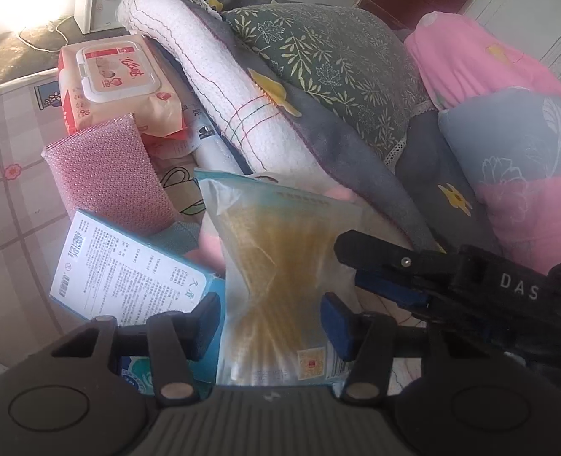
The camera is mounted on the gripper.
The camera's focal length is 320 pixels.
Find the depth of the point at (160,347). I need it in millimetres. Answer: Its depth is about 78 mm.
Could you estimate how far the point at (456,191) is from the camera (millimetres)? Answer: 450 mm from the camera.
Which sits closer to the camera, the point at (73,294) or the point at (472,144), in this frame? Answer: The point at (73,294) is nearer the lens.
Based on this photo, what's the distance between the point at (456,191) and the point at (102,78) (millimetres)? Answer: I'd say 507 mm.
